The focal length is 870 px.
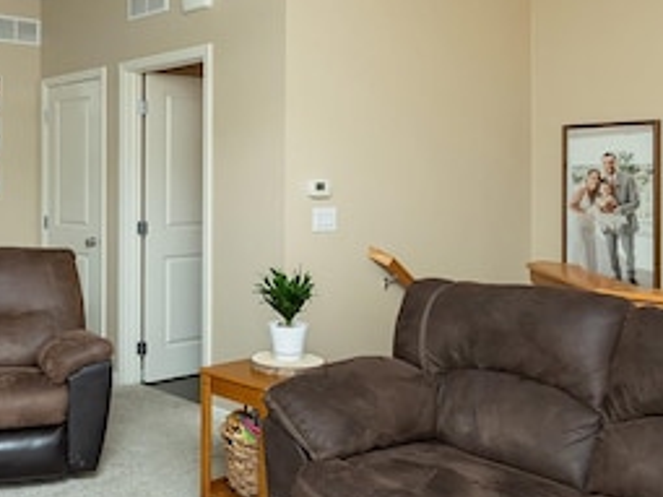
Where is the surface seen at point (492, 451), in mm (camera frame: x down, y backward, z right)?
(635, -2819, 484)

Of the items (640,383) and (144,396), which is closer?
(640,383)

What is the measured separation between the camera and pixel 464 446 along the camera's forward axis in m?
2.89

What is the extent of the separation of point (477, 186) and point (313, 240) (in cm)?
147

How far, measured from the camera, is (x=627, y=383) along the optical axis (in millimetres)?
2681

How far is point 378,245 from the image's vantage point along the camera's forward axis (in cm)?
507

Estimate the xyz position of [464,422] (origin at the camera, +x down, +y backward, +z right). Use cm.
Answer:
(57, -291, 41)

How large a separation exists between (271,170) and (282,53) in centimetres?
58

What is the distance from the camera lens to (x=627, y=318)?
9.19ft

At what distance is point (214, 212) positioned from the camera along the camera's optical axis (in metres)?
4.89

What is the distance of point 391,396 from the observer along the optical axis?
292 centimetres

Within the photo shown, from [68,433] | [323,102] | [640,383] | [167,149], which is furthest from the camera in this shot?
[167,149]

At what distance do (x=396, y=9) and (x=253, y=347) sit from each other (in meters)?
2.04

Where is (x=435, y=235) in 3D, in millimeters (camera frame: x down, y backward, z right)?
(-62, -5470, 583)

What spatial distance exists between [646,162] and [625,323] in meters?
3.22

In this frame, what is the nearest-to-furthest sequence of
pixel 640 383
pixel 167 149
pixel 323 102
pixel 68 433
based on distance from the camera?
pixel 640 383, pixel 68 433, pixel 323 102, pixel 167 149

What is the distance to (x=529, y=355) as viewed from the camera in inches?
115

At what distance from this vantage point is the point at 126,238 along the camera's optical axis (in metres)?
5.51

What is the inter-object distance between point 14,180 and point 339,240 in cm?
263

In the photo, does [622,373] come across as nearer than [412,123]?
Yes

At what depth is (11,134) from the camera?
604 cm

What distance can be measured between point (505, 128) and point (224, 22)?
2.08 meters

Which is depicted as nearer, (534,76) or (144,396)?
(144,396)
